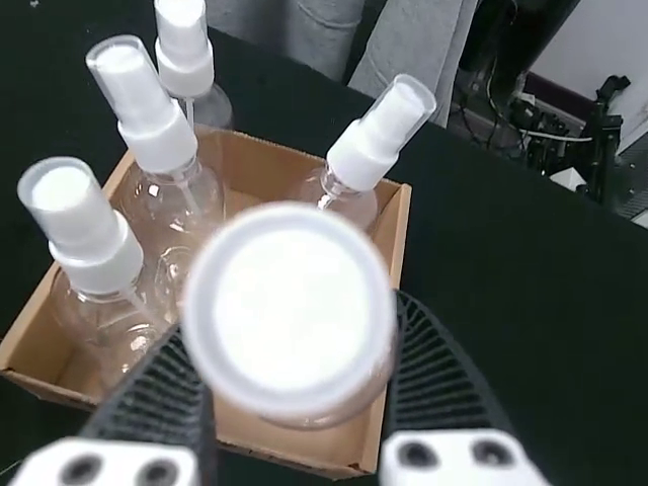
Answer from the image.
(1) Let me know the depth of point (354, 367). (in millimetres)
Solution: about 101 millimetres
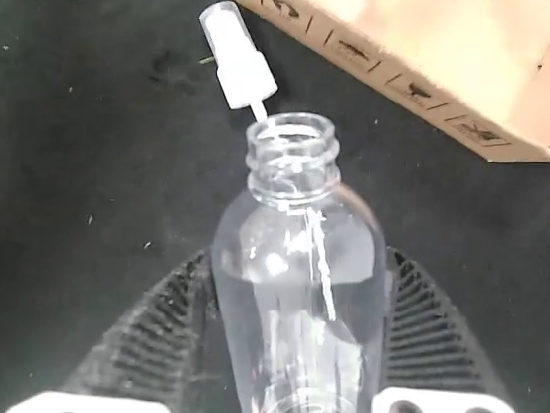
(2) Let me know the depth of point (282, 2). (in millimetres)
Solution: about 177 millimetres
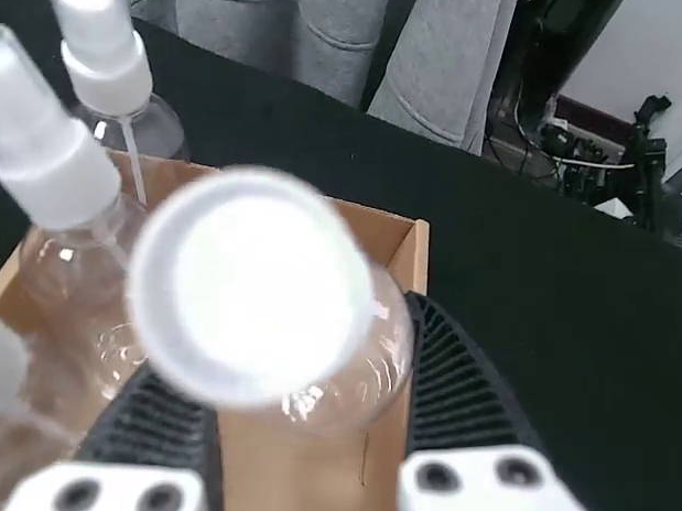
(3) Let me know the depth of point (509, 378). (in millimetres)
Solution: about 251 millimetres
